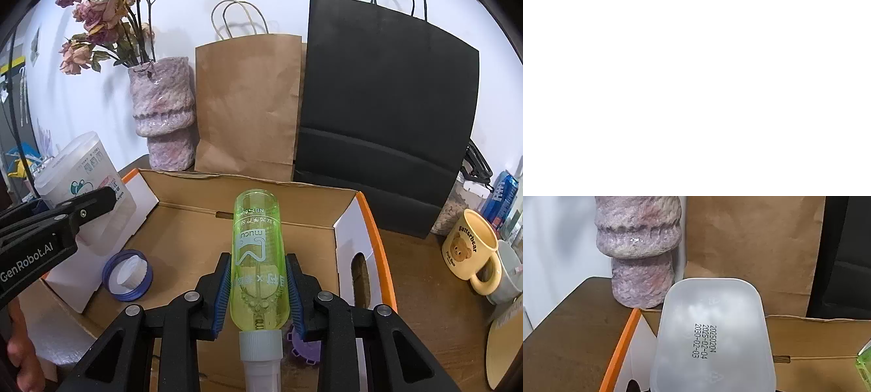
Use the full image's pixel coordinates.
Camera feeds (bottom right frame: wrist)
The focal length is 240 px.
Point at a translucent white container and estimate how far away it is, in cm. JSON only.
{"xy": [713, 343], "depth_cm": 7.8}
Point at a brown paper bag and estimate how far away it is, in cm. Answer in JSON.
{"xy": [752, 218], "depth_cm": 30.8}
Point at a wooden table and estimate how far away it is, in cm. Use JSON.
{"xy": [530, 374], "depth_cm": 23.7}
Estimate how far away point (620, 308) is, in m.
0.367
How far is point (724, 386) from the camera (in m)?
0.068
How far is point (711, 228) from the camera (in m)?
0.334
